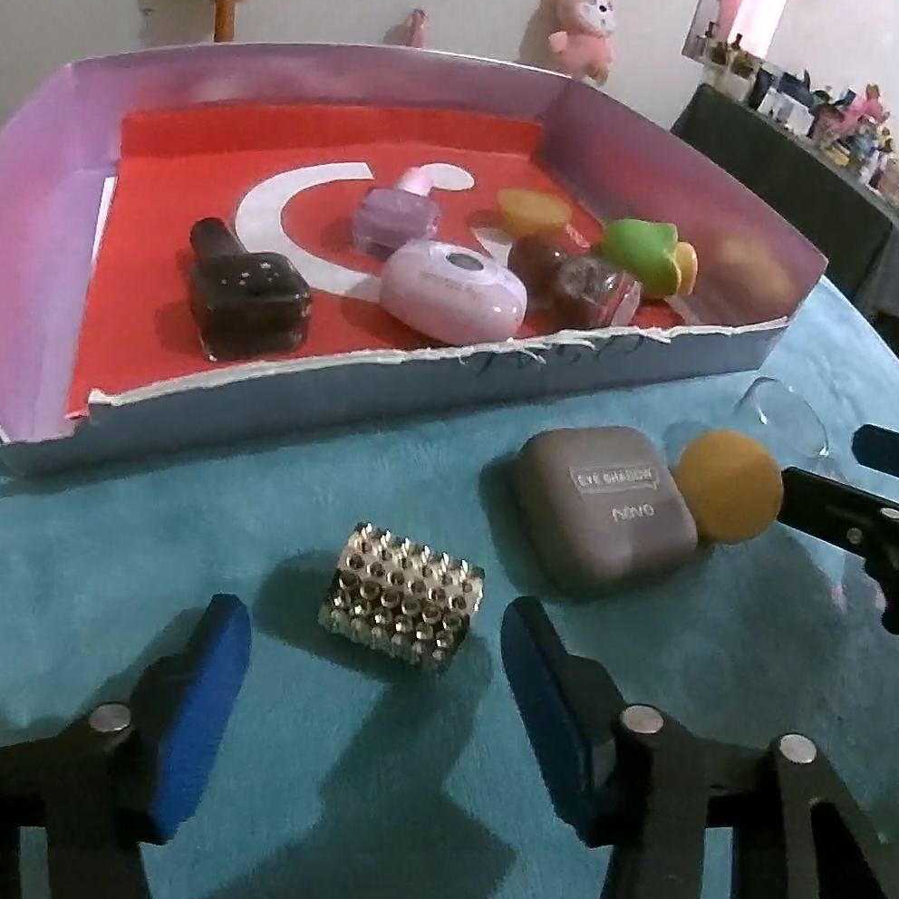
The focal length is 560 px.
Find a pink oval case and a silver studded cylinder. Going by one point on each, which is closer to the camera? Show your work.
Pink oval case: pixel (455, 292), depth ≈ 17.2 cm
Silver studded cylinder: pixel (401, 609), depth ≈ 11.2 cm
Depths: 11.2 < 17.2
Answer: silver studded cylinder
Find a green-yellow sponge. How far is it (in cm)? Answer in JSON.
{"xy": [645, 251], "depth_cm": 21.2}
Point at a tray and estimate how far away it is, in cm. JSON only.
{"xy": [378, 405], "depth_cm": 15.2}
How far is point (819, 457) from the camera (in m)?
0.149
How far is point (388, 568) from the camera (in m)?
0.114
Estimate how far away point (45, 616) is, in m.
0.115
